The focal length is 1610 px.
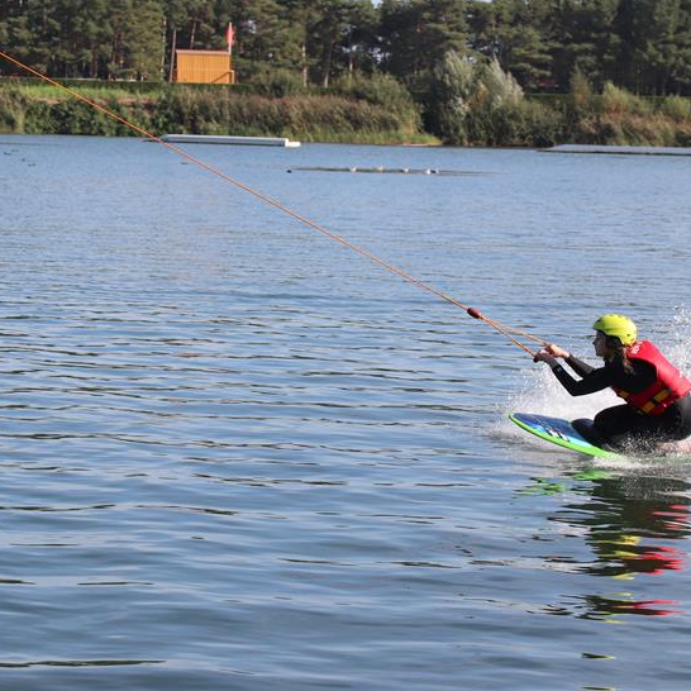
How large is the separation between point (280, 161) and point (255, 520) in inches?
2360

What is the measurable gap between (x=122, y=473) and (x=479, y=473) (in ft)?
9.20

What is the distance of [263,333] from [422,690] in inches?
491

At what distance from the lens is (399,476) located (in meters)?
12.4

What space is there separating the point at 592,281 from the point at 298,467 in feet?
51.2

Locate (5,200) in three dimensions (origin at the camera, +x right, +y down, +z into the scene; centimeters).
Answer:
(-901, -384, 4255)

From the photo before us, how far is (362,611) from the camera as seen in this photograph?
883 cm

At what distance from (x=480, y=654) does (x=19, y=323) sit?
500 inches

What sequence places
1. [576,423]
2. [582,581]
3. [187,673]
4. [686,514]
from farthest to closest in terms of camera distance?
1. [576,423]
2. [686,514]
3. [582,581]
4. [187,673]

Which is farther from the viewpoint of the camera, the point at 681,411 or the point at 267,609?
the point at 681,411

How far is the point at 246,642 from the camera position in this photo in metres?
8.25

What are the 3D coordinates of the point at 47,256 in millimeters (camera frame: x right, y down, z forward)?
(-5286, -1582, 28480)

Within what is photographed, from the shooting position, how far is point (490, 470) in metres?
12.9

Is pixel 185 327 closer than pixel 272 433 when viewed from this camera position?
No

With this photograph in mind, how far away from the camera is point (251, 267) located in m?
28.0

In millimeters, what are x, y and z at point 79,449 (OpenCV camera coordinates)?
(-2106, 825, 12723)

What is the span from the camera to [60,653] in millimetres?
7934

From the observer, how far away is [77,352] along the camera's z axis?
1772 centimetres

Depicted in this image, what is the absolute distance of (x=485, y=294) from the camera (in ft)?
81.9

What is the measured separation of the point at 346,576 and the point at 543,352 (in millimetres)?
4304

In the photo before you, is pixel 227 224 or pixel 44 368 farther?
pixel 227 224

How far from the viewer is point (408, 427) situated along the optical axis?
47.2 ft

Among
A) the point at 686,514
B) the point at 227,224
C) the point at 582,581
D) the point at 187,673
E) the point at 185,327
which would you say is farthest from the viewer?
the point at 227,224
